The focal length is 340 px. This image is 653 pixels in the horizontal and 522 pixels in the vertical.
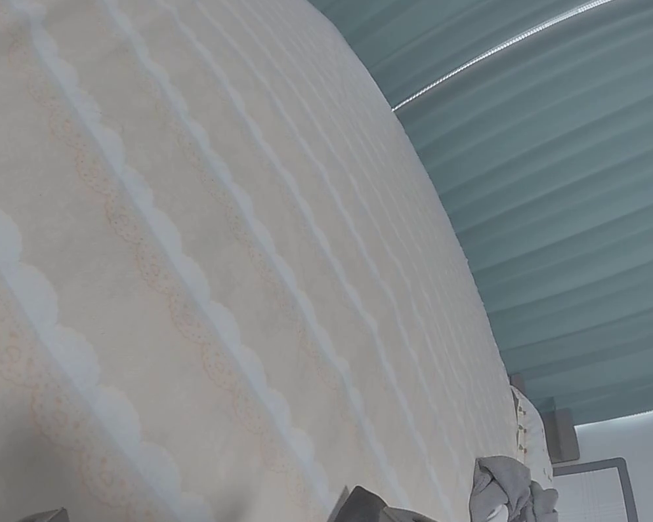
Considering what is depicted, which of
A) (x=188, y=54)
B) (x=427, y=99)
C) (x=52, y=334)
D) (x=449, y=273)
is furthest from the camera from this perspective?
(x=427, y=99)

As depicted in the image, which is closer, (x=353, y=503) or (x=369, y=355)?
(x=353, y=503)

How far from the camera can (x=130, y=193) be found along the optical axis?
0.154 meters

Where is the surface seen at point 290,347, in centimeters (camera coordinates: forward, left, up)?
(20.7, 2.1, -5.3)

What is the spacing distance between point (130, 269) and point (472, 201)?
1.566 m

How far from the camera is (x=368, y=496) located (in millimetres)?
206

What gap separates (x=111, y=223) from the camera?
137 mm

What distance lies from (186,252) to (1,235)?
0.295ft

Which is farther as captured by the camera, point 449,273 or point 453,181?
point 453,181

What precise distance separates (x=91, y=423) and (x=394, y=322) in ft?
1.064

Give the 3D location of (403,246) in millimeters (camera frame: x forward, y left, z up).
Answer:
(522, -113, 23)

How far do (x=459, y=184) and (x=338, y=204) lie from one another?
1300 mm

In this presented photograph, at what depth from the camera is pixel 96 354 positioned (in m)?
0.105

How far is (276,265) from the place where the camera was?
0.230 m

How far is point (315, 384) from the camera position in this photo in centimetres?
21.4

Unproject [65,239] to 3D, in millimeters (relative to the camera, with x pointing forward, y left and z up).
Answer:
(114, 104, 15)

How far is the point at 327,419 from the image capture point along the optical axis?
0.689 ft

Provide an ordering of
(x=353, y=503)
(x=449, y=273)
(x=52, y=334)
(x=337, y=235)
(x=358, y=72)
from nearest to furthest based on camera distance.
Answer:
(x=52, y=334) → (x=353, y=503) → (x=337, y=235) → (x=449, y=273) → (x=358, y=72)

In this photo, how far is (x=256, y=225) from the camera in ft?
0.756

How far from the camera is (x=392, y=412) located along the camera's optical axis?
295 mm

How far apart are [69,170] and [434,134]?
1.559 m

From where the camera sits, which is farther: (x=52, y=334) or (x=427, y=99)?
(x=427, y=99)

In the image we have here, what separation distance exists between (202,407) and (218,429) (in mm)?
14
